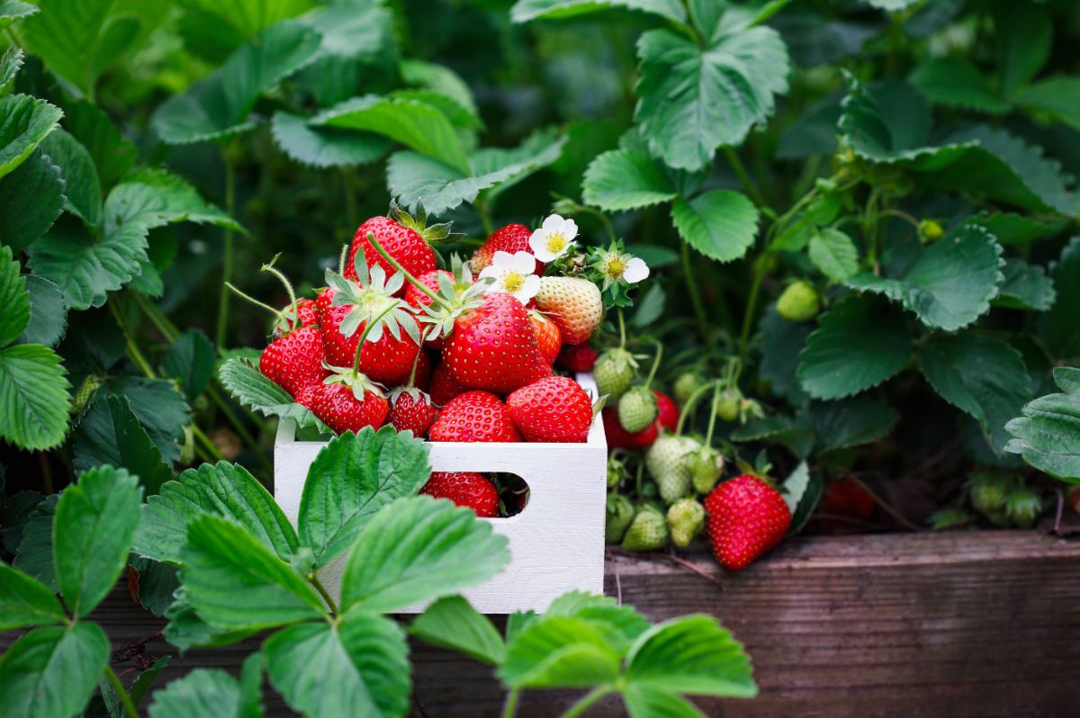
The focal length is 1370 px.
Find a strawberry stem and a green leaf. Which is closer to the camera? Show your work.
Strawberry stem: at (407, 273), depth ≈ 54.6 cm
Green leaf: at (480, 176), depth ≈ 66.3 cm
Compare the depths: 54.6 < 66.3
Closer to the camera: strawberry stem
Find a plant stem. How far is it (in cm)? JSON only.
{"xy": [227, 247], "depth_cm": 75.1}
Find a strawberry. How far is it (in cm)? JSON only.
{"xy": [495, 346], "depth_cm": 55.2}
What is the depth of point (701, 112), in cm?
66.9
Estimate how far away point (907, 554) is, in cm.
64.1
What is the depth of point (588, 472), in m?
0.549
